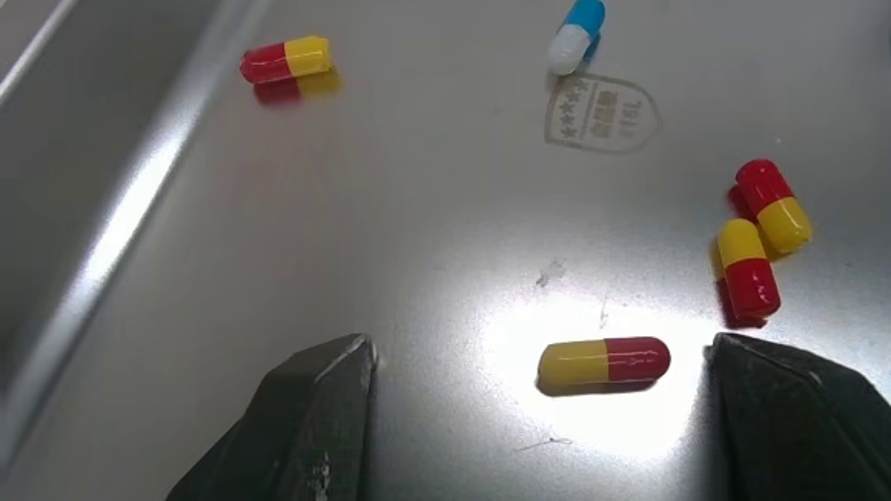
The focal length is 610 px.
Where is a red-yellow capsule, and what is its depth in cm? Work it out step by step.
Position in the image: (612, 360)
Endpoints: (539, 365), (670, 358)
Apparent size = sqrt((670 - 539)^2 + (365 - 358)^2) = 131 px
True size ≈ 2.2 cm
Distance = focal length * true size / apparent size = 610 * 2.2 / 131 = 10.2 cm
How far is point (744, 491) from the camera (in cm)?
9.6
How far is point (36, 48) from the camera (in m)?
0.11
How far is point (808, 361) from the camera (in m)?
0.09
